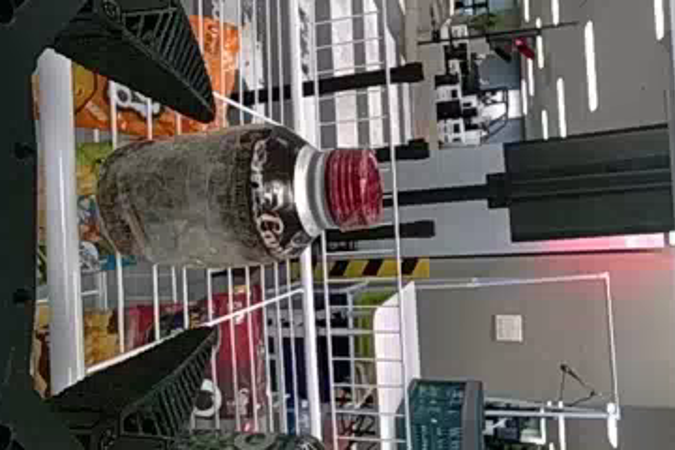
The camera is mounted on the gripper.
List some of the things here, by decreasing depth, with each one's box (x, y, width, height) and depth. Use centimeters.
- dark teal basket: [396, 379, 88, 71], 119.6 cm
- plastic bottle with red cap: [98, 126, 284, 140], 16.4 cm

